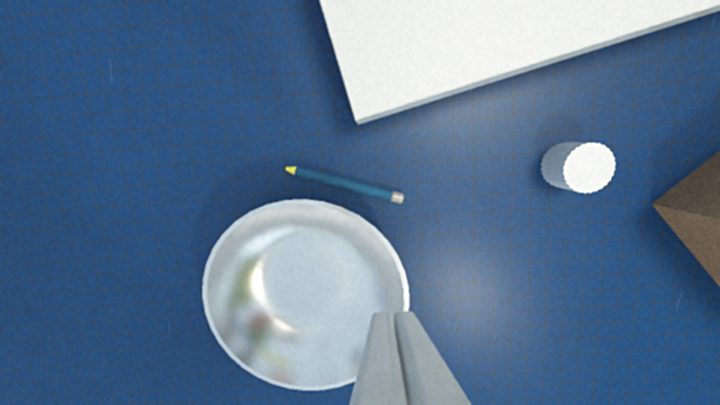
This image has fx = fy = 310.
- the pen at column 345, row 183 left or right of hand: left
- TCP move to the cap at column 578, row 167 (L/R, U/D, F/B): right by 0.120 meters, up by 0.045 meters, forward by 0.088 meters
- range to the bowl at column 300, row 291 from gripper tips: 0.135 meters
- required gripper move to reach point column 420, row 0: right by 0.018 meters, up by 0.128 meters, forward by 0.073 meters
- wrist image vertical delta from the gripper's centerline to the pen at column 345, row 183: up by 0.031 meters
